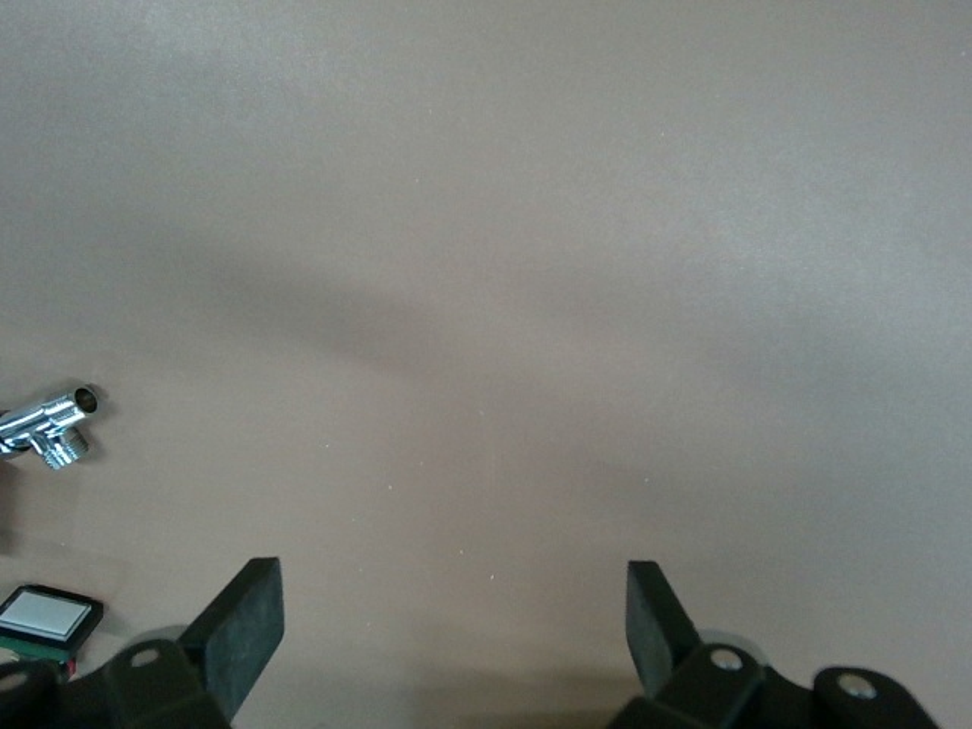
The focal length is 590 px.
[request] tell me up or down in the wrist image to point at the chrome fitting near (53, 422)
A. down
B. up
[reply] B.
[request] teleop check: sideways distance from claw to the chrome fitting near (53, 422)?
A. 8.5 in to the left
B. 8.5 in to the right
[reply] A.
[request] what's the forward distance to the chrome fitting near (53, 422) from the fingertips along the gripper's pointing direction
A. 2.8 in
B. 5.5 in
C. 11.1 in
[reply] B.
